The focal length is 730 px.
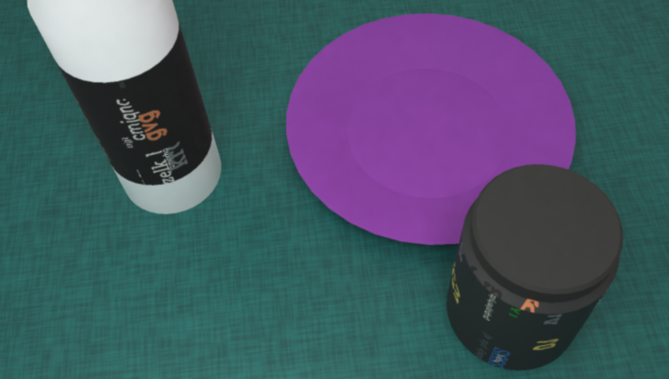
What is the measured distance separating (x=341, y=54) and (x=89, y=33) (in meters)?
0.26

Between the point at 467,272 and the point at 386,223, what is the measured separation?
113 mm

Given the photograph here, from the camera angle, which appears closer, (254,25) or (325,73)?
(325,73)

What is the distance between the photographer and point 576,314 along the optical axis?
0.39 m

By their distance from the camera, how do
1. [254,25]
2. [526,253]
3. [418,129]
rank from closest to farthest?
[526,253] < [418,129] < [254,25]

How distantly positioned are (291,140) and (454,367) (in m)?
0.20

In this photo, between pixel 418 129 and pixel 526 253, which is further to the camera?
pixel 418 129

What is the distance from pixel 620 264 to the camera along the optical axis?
1.663 feet

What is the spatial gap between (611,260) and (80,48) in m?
0.30

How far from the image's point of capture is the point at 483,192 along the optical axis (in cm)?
40.2

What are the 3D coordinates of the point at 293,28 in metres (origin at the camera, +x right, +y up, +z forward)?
(-0.036, 0.140, 0.637)

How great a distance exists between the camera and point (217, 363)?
48.0 cm

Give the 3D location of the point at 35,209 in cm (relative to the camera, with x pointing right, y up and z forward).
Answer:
(-22.5, -1.5, 54.9)

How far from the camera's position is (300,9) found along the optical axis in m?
0.65

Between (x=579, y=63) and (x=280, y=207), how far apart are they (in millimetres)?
277

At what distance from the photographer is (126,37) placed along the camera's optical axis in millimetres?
392

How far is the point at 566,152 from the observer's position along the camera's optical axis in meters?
0.53

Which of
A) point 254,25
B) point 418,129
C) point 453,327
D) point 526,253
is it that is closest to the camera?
point 526,253

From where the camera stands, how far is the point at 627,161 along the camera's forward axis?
0.55m

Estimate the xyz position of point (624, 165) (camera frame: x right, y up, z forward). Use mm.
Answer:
(219, 18, 549)

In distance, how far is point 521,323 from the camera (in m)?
0.40

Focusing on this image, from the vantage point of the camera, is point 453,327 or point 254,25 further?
point 254,25

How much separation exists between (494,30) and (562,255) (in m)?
0.28
